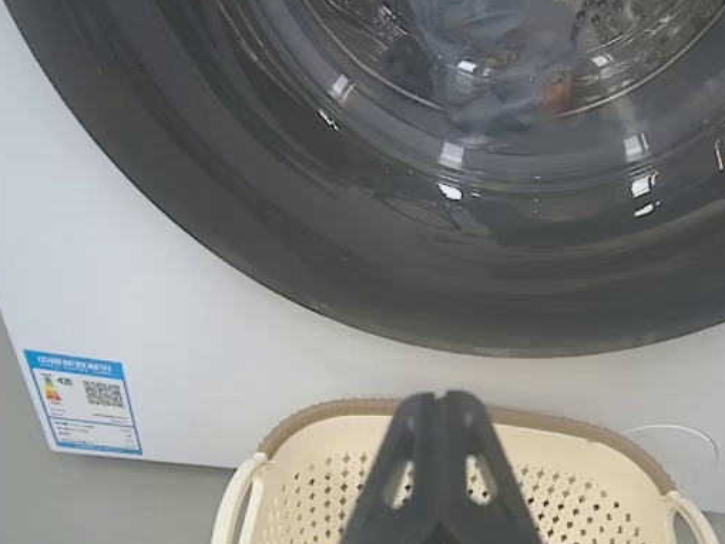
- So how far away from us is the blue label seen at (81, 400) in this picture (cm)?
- approx. 52.4 cm
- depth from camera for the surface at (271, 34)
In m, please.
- approx. 0.348 m
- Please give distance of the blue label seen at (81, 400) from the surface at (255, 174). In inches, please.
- approx. 10.5 in
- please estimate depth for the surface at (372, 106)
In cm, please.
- approx. 38.0 cm
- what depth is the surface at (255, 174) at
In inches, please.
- approx. 13.9 in
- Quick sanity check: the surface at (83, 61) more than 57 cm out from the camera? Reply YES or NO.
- NO
